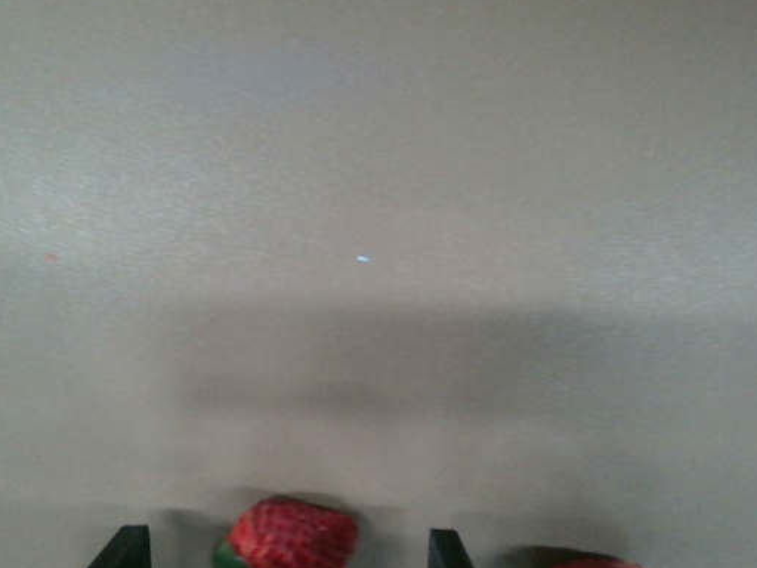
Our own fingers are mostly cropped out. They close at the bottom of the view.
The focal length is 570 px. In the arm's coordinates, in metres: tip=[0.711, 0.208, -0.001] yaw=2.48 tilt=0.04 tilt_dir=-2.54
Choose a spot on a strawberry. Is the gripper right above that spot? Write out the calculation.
Strawberry: pixel (284, 555)
Going straight down, the gripper lands at: (294, 547)
Error right in the picture: about -0.001 m
Error up in the picture: about 0.009 m
Picture right, in the arm's axes = (cos(yaw), sin(yaw)) = (cos(2.48), sin(2.48)) = (-0.789, 0.614)
Picture up, in the arm's axes = (-sin(yaw), cos(yaw)) = (-0.614, -0.789)
Move = error right * picture right + error up * picture up = -0.001 * (-0.789, 0.614) + 0.009 * (-0.614, -0.789) = (-0.005, -0.008) m
Goal = tip + move = (0.711, 0.208) + (-0.005, -0.008) = (0.706, 0.200) m
Distance to move = sqrt((-0.005)^2 + (-0.008)^2) = 0.009 m
Lined up (within 0.02 m)? 0.009 < 0.02, so yes
